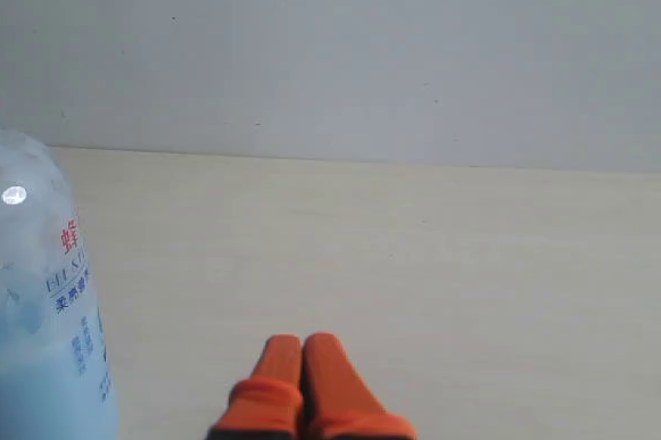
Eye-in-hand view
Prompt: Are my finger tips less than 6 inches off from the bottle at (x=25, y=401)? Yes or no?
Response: no

